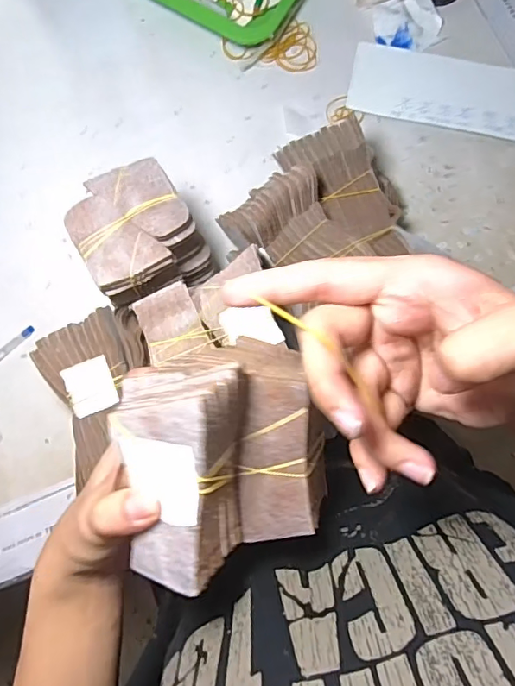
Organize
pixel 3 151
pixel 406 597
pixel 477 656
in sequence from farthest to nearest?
pixel 3 151
pixel 406 597
pixel 477 656

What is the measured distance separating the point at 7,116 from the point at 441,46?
0.515 m

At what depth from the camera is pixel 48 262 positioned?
21.90 inches

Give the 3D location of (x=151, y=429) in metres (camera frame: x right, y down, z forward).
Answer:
(-0.050, 0.040, 0.251)

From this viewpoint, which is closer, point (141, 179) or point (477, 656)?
point (477, 656)

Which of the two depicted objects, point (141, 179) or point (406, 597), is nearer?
point (406, 597)

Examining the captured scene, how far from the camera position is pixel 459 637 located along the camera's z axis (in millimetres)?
237

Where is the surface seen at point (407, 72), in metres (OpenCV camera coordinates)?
(0.177, -0.320, 0.580)

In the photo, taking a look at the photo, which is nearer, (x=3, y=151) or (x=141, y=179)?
(x=141, y=179)

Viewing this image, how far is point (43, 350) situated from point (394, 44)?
20.53 inches

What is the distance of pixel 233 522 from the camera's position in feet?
0.935

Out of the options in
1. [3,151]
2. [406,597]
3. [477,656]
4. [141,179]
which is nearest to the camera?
[477,656]

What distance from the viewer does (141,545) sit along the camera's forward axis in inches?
10.87

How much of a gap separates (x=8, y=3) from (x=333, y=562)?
684 mm

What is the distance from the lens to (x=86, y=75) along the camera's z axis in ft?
1.860

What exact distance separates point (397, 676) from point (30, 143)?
58.4cm

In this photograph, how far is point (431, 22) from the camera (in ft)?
1.902

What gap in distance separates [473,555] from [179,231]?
296 mm

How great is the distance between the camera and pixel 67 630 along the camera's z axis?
1.097 ft

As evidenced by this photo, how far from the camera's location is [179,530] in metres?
0.260

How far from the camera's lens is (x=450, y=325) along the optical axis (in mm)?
223

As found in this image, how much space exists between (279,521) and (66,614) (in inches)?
6.00

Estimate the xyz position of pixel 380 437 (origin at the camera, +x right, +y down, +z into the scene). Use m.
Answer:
(0.054, 0.041, 0.231)
